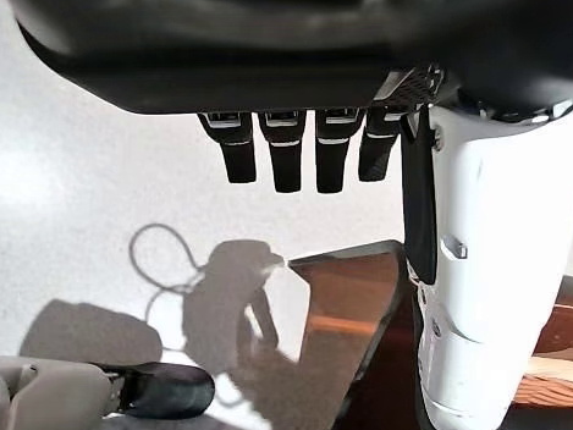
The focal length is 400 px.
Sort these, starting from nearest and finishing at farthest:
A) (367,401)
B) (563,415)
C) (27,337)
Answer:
(563,415) → (367,401) → (27,337)

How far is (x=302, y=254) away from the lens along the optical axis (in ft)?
1.994

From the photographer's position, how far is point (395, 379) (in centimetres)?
27.6

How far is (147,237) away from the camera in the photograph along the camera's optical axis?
561mm

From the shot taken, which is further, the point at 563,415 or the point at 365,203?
the point at 365,203

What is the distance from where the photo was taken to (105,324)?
51.5cm

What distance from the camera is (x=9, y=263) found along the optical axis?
20.20 inches

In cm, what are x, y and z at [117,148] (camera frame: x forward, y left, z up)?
(59.2, 24.6, 9.7)

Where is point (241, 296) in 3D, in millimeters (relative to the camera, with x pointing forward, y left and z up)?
(566, 64, -116)

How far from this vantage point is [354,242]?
636mm

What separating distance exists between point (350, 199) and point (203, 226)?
0.243m

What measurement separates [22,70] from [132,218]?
0.274 m

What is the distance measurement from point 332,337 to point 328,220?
18.1cm

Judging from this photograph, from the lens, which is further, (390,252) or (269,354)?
(269,354)

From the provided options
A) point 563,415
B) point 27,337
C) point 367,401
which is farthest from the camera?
point 27,337

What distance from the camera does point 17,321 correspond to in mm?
495

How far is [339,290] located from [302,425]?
193 millimetres

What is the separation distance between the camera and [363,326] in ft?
1.959

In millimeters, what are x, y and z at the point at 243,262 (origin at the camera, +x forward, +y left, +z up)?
(583, 62, -69)

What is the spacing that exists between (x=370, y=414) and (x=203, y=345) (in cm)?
30.1

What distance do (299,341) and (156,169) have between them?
328 mm

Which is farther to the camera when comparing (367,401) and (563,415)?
(367,401)

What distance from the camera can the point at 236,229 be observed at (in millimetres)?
596
